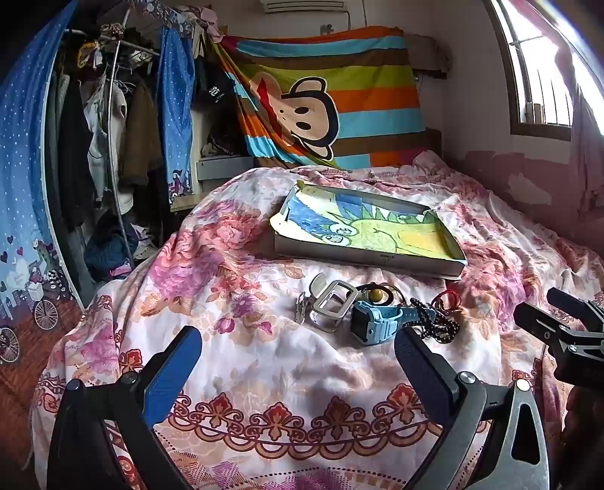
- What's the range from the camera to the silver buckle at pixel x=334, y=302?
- Approx. 28.8 centimeters
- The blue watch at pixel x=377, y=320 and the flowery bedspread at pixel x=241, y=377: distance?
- Approx. 14.0 centimeters
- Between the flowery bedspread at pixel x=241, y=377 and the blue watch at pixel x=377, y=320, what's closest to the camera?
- The flowery bedspread
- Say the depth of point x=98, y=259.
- Approx. 74.4 centimeters
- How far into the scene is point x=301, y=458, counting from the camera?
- Approx. 12.1 centimeters
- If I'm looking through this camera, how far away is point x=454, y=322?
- Approx. 23.8 centimeters
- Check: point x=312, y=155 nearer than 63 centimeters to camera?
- No
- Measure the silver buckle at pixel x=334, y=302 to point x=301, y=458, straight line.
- Approx. 19.3 centimeters
